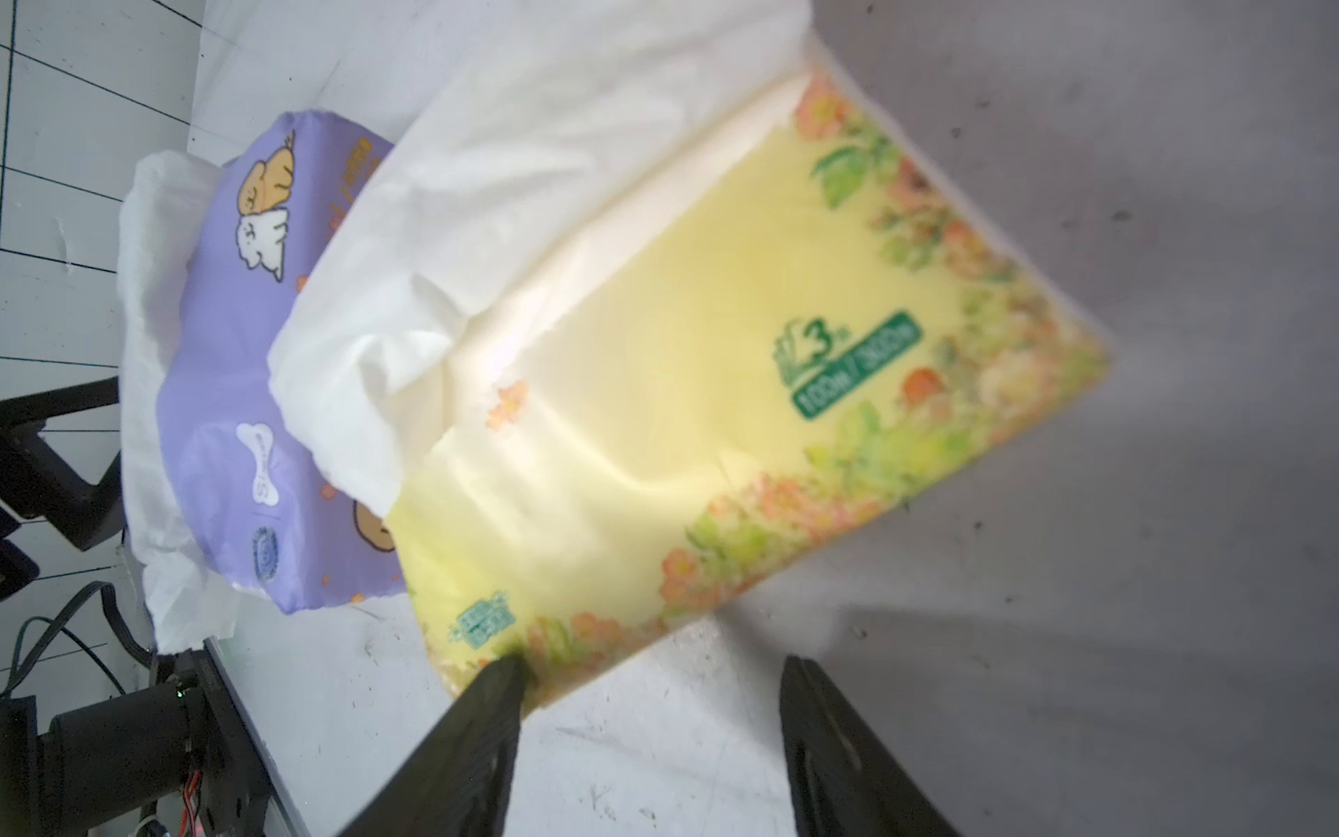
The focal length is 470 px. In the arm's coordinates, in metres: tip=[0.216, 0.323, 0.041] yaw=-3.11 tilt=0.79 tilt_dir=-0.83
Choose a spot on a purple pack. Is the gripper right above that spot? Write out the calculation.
Purple pack: at (238, 406)
Going straight down, the gripper lands at: (715, 646)
Gap right in the image ≈ -0.113 m
Gap up in the image ≈ 0.057 m
Image right, in the arm's axes = (cos(yaw), sin(yaw)) = (cos(-3.11), sin(-3.11)) = (-1.000, -0.032)
Image up, in the arm's axes = (-sin(yaw), cos(yaw)) = (0.032, -1.000)
Move = gap right * image right + gap up * image up = -0.113 * (-1.000, -0.032) + 0.057 * (0.032, -1.000) = (0.115, -0.053) m
New position = tip + move = (0.216, 0.323) + (0.115, -0.053) = (0.331, 0.270) m
Distance to move = sqrt(0.115^2 + (-0.053)^2) = 0.127 m
Lined up (within 0.02 m)? 0.127 >= 0.02, so no
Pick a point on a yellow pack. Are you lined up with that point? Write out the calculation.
Yellow pack: at (688, 406)
Going straight down, the gripper lands at: (715, 646)
Gap right in the image ≈ 0.018 m (measured in the arm's xy plane; from this camera angle, the point appears left of the landing spot)
Gap up in the image ≈ 0.050 m
Image right, in the arm's axes = (cos(yaw), sin(yaw)) = (cos(-3.11), sin(-3.11)) = (-1.000, -0.032)
Image up, in the arm's axes = (-sin(yaw), cos(yaw)) = (0.032, -1.000)
Move = gap right * image right + gap up * image up = 0.018 * (-1.000, -0.032) + 0.050 * (0.032, -1.000) = (-0.016, -0.051) m
New position = tip + move = (0.216, 0.323) + (-0.016, -0.051) = (0.200, 0.272) m
Distance to move = sqrt((-0.016)^2 + (-0.051)^2) = 0.053 m
Lined up (within 0.02 m)? 0.053 >= 0.02, so no
